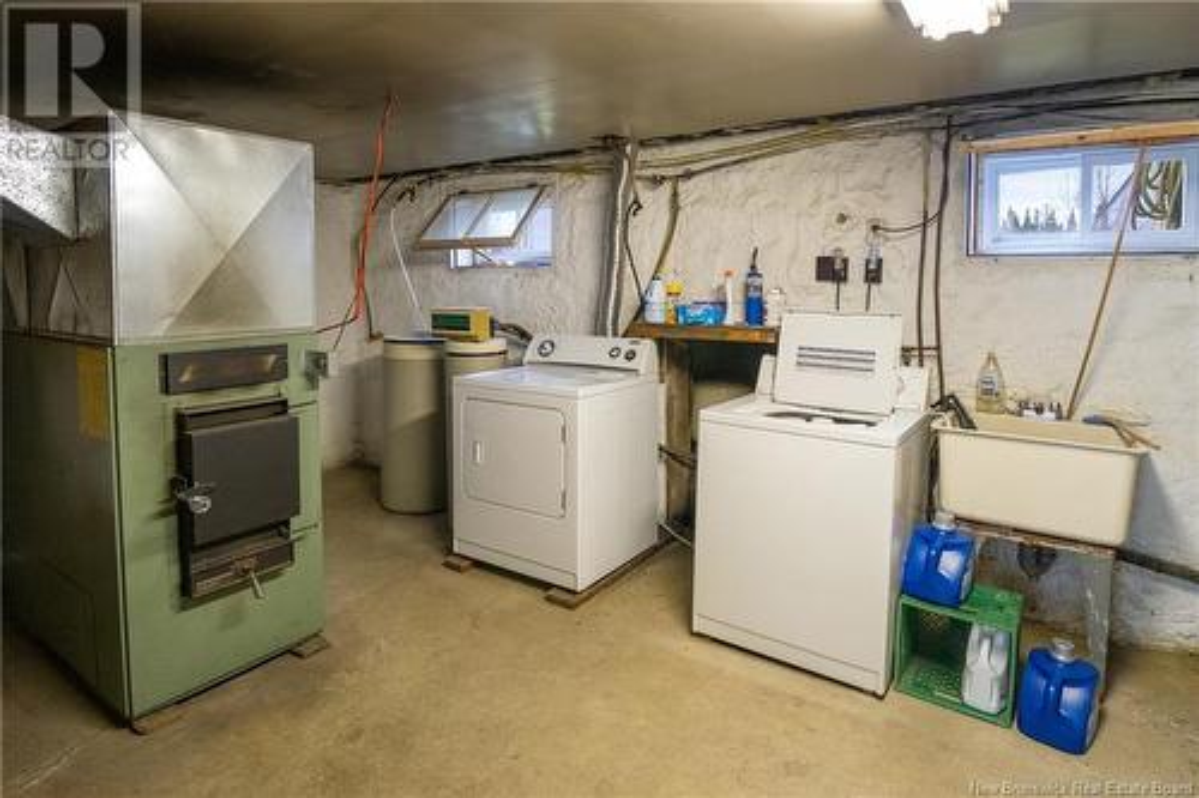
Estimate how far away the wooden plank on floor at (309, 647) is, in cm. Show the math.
Edges: (290, 654), (326, 636)
True size ≈ 13.9 cm
Size in pixels = √((326 - 290)² + (654 - 636)²) = 40 px
Focal length ≈ 720 px
Distance from the camera = focal length · true size / size in pixels = 720 · 13.9 / 40 = 250.2 cm
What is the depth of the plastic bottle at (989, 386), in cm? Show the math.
Edges: (991, 351), (991, 413)
True size ≈ 23.2 cm
Size in pixels = 413 - 351 = 62 px
Distance from the camera = focal length · true size / size in pixels = 720 · 23.2 / 62 = 269.4 cm
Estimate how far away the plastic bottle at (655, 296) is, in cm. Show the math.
Edges: (656, 275), (656, 323)
True size ≈ 22.5 cm
Size in pixels = 323 - 275 = 48 px
Distance from the camera = focal length · true size / size in pixels = 720 · 22.5 / 48 = 337.5 cm
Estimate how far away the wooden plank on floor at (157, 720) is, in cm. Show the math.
Edges: (132, 732), (181, 708)
True size ≈ 15.5 cm
Size in pixels = √((181 - 132)² + (732 - 708)²) = 55 px
Distance from the camera = focal length · true size / size in pixels = 720 · 15.5 / 55 = 202.9 cm
